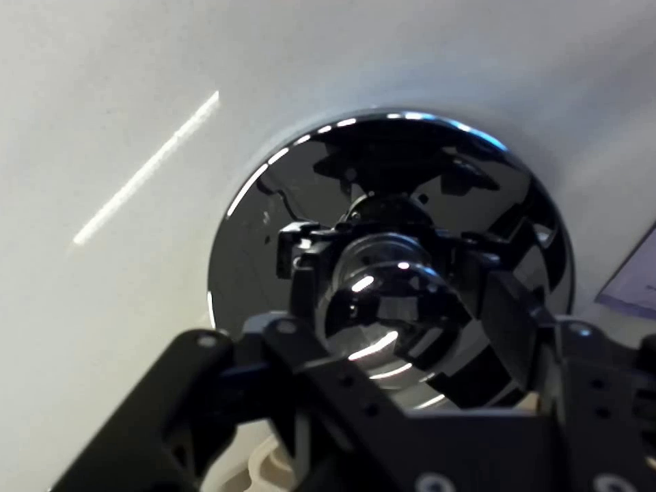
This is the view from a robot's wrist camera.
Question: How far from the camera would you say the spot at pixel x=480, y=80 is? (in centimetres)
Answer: 17.3 centimetres

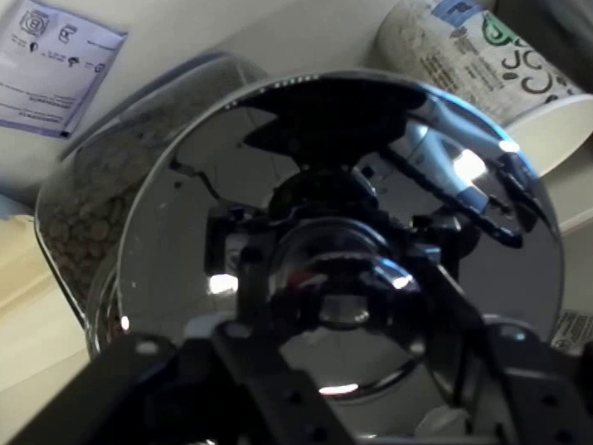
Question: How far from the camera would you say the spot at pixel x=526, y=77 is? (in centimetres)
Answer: 32.9 centimetres

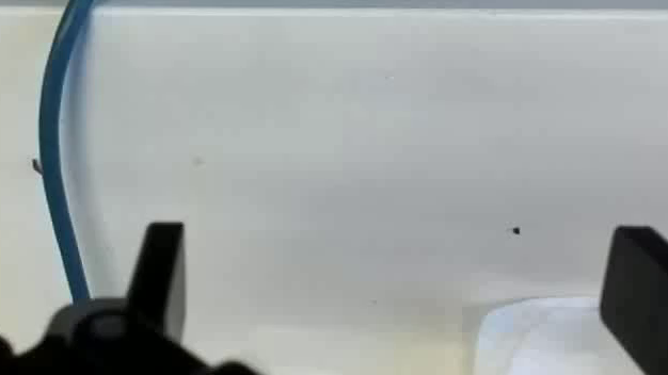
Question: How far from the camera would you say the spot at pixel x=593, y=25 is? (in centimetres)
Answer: 31.4 centimetres

